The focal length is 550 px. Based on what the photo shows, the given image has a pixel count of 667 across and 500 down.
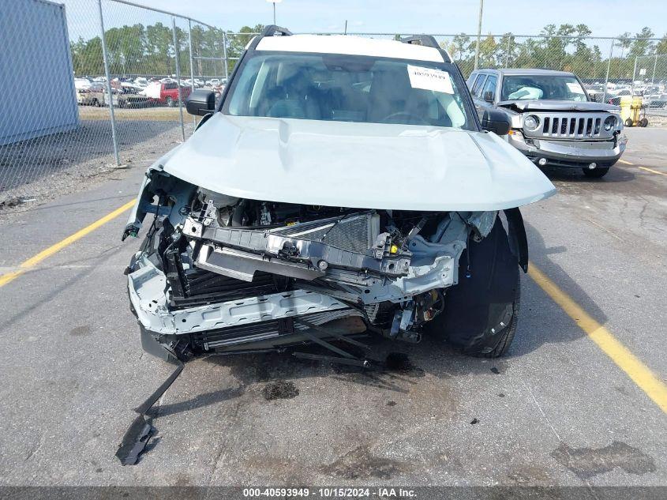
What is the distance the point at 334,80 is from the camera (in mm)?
4387

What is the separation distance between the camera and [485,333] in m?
3.54

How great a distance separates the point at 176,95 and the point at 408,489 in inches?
485

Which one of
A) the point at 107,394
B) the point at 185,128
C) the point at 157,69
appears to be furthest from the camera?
the point at 185,128

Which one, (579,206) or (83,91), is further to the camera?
(83,91)

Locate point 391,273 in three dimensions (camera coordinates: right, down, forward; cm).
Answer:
(30, 12, 278)

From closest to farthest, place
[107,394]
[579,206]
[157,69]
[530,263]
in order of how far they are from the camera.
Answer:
[107,394] → [530,263] → [579,206] → [157,69]

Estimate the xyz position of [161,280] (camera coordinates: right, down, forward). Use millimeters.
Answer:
(-991, 177, 3168)

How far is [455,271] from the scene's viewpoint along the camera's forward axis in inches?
116

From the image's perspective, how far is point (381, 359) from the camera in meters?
3.70

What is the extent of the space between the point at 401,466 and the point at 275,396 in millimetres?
903

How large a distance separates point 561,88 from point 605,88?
1210 centimetres

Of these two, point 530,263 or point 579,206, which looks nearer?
point 530,263

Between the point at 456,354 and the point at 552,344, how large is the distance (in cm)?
76

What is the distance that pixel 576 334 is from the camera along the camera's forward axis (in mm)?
4148

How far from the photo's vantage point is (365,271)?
9.05 ft

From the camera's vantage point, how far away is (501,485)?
2627 millimetres

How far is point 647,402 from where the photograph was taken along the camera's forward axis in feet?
10.9

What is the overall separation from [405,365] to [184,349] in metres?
1.46

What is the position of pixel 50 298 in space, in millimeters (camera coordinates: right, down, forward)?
(-2365, 408, 4590)

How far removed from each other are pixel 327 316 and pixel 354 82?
216 cm

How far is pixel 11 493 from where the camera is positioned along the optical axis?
8.21 ft
